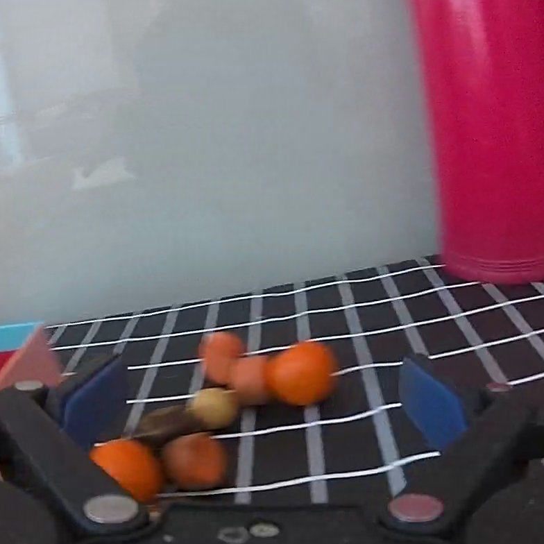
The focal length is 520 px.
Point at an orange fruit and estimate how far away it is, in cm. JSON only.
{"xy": [298, 375], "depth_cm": 29.4}
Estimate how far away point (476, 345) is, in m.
0.322
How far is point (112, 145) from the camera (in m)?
0.483
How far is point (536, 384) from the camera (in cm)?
26.8
